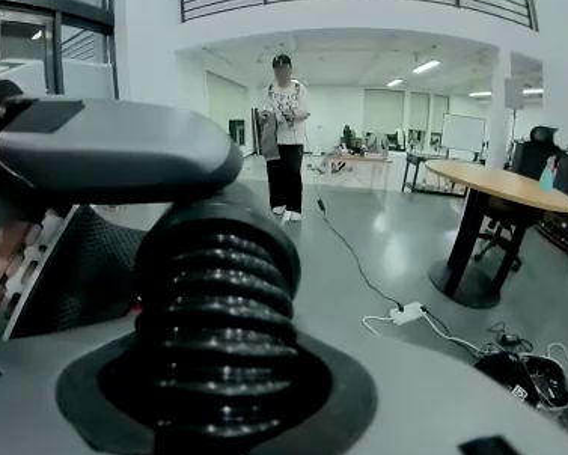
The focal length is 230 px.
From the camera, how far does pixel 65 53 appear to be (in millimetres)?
1408

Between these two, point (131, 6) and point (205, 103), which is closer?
point (131, 6)

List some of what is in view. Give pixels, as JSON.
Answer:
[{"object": "ribbed vacuum hose", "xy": [214, 303]}]

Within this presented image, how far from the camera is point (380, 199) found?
128.82 inches

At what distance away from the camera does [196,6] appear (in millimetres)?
2717

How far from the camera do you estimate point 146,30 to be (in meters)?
2.236

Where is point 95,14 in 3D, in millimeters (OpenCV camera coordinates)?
(-2262, -2787, 1495)

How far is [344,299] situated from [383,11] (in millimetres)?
3813

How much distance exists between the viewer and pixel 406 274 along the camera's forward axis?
5.565 feet

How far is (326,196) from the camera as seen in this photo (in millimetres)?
3321

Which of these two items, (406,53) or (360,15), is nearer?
(360,15)

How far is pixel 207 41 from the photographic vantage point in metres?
2.928

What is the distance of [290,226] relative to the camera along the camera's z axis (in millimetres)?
2347

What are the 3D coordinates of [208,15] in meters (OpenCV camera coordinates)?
(-1.045, -3.557, 2.725)

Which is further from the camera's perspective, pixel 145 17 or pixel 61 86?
pixel 145 17

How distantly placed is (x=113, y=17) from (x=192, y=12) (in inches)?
60.60

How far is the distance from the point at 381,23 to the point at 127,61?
12.173 feet

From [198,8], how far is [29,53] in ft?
9.809
